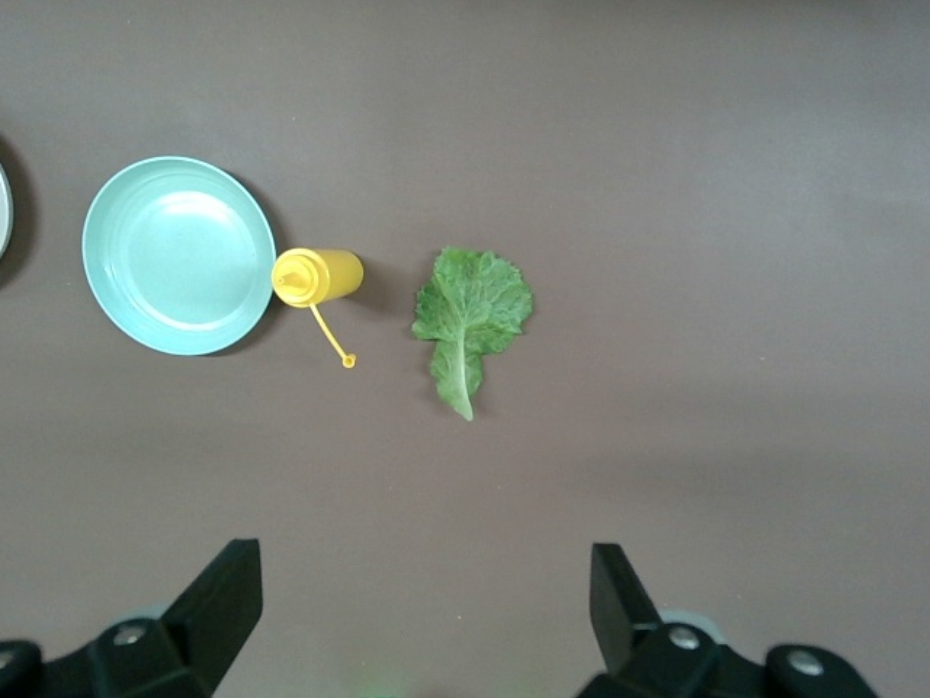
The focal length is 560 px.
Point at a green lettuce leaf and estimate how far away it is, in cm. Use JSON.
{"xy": [468, 311], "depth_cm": 57.4}
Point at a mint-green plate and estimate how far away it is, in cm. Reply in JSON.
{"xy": [179, 253], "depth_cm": 58.2}
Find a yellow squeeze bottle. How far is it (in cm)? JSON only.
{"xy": [317, 278], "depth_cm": 44.2}
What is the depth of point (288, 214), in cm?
57.9
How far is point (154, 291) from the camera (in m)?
0.59
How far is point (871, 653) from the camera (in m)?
0.66
